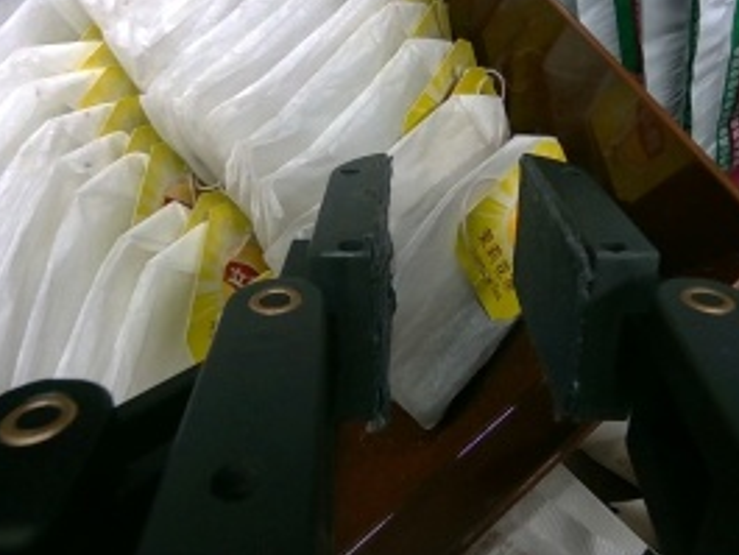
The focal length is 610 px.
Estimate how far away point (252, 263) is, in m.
0.116
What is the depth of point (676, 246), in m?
0.114
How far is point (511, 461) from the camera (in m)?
0.101
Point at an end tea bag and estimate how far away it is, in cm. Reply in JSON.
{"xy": [450, 294], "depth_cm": 11.5}
